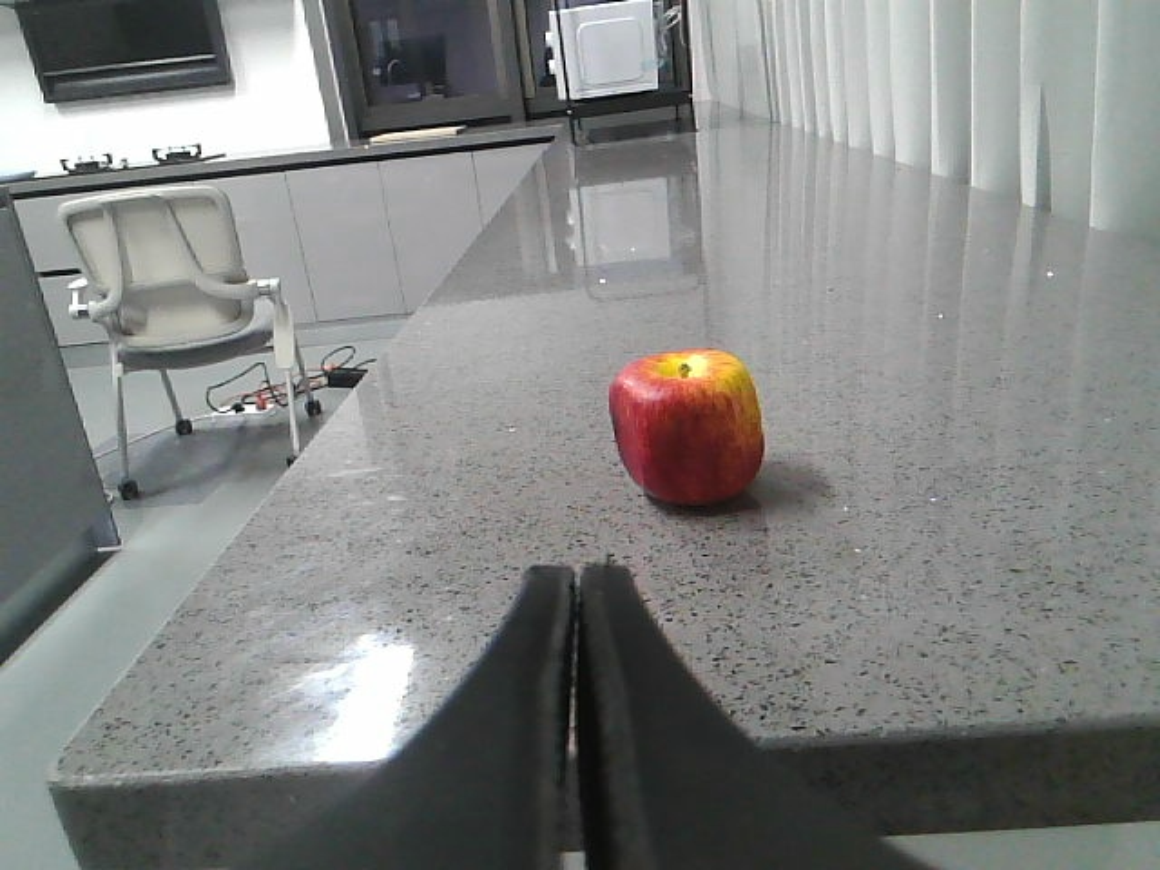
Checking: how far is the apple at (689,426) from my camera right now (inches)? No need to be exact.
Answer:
about 15 in
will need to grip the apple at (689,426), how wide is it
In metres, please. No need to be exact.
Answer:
about 0.07 m
